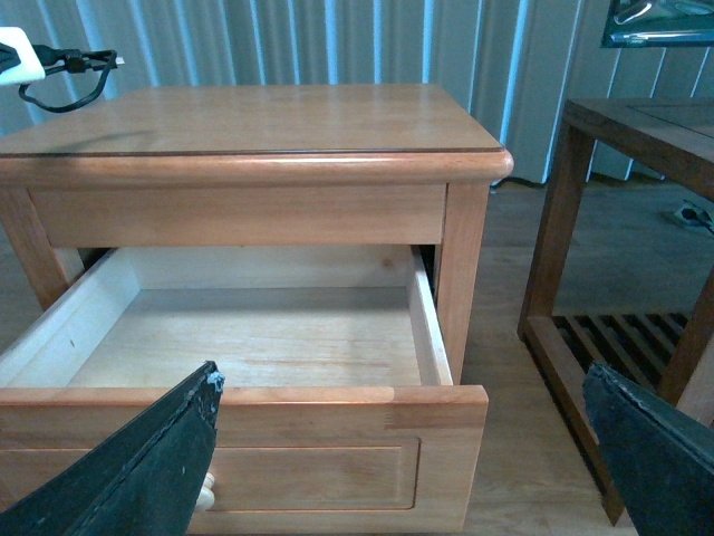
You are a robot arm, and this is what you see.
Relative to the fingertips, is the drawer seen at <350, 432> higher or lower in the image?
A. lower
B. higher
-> A
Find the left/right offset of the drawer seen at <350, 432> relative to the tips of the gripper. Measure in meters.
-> left: 0.013m
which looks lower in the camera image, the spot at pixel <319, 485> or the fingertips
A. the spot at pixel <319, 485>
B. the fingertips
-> A
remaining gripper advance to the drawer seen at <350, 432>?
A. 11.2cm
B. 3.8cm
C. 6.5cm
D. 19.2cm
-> A
